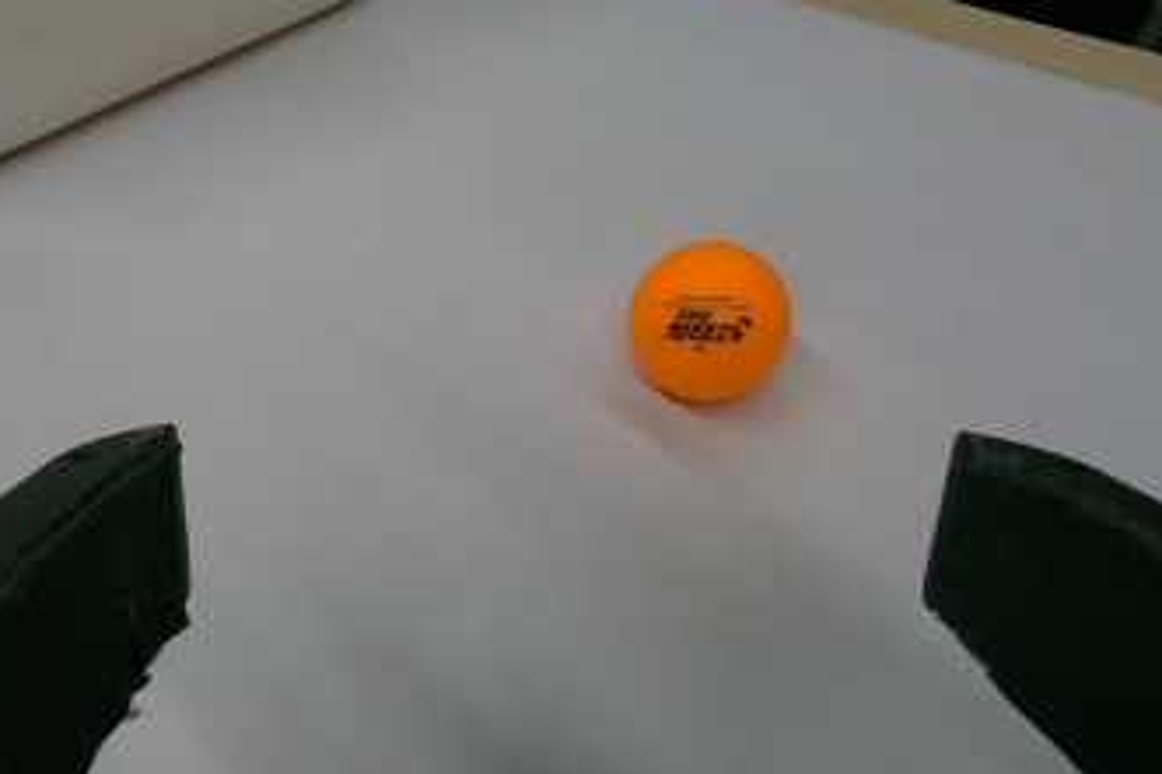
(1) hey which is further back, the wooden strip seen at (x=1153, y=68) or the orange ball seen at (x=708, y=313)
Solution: The wooden strip is further.
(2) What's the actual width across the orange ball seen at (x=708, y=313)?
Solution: Around 3.7 centimetres across.
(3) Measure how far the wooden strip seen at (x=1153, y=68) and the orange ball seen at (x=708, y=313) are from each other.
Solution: 33.1 centimetres
